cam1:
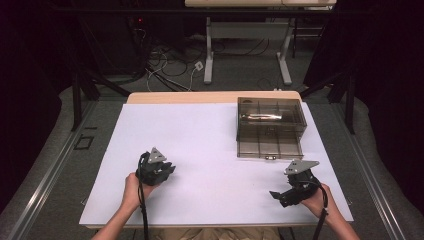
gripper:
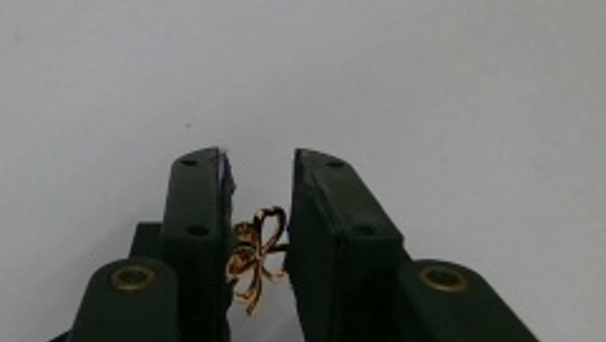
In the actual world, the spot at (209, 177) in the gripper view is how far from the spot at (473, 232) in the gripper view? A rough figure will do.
3 inches.
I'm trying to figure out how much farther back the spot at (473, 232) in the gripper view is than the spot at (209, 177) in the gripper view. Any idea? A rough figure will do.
2 inches.
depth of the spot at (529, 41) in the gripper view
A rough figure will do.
7 inches.
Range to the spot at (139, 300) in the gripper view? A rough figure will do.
3 inches.
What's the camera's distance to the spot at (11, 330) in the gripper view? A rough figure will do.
5 inches.
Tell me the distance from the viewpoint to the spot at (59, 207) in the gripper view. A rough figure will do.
5 inches.
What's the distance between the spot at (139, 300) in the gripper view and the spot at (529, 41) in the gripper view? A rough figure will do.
6 inches.
